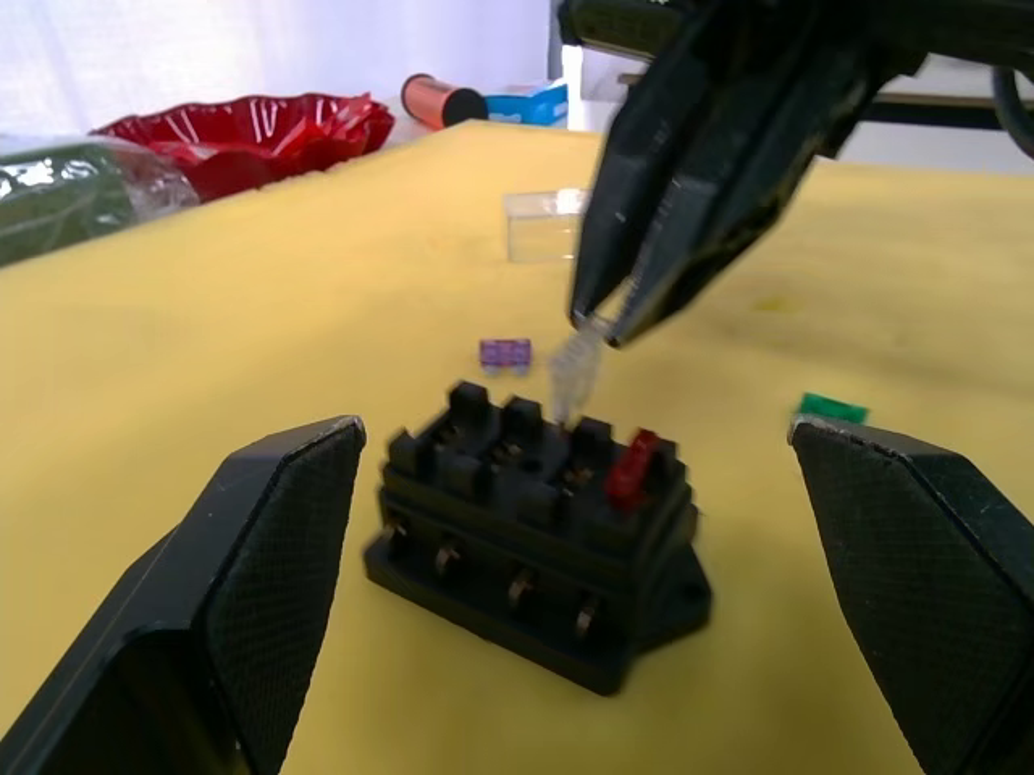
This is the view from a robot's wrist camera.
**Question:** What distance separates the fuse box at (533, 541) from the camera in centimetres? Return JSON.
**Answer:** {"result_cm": 13.0}

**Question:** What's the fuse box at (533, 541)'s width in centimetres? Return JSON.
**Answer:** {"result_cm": 5.3}

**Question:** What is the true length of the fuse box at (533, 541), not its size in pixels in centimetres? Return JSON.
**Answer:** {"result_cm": 7.8}

